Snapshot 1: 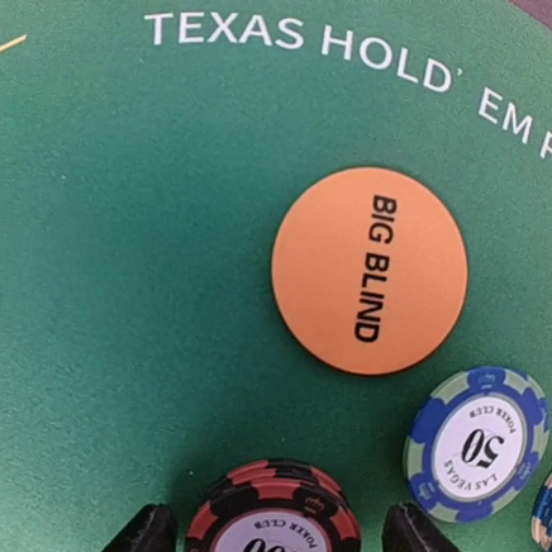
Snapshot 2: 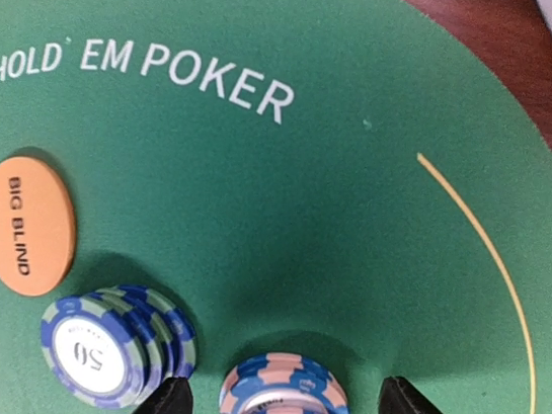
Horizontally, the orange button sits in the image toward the left.
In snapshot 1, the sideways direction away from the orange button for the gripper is left.
